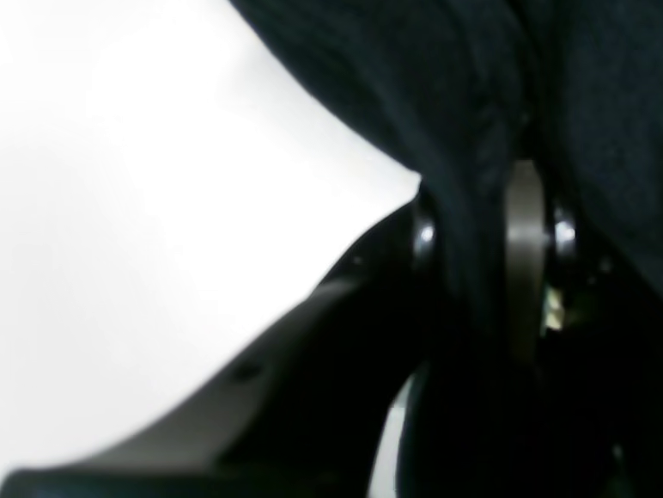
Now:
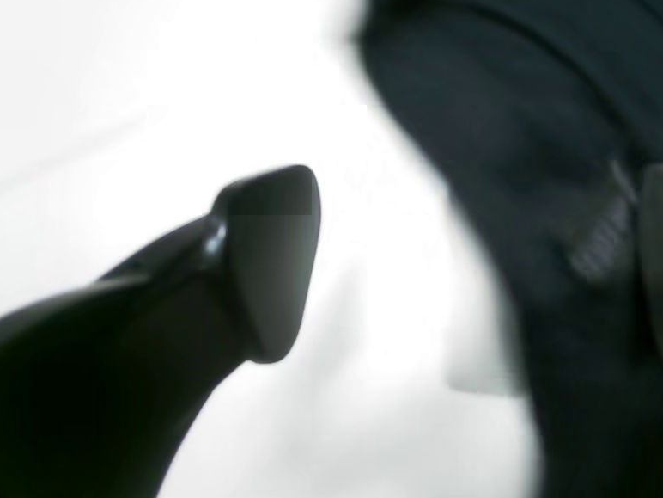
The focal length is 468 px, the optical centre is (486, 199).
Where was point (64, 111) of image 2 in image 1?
out of view
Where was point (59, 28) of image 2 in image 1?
out of view
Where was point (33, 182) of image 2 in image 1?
out of view
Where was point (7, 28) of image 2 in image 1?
out of view
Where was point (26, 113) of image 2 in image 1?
out of view
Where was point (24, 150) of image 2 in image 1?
out of view
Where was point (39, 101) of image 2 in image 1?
out of view
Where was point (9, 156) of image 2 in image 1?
out of view
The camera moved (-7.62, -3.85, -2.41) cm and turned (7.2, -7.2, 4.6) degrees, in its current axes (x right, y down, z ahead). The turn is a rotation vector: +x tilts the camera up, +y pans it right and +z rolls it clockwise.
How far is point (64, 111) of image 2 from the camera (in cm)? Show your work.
Match in image 1: out of view, so can't triangulate
Depth by eye ≈ 23.3 cm
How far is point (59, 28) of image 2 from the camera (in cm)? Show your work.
Match in image 1: out of view, so can't triangulate
Depth by eye ≈ 22.7 cm
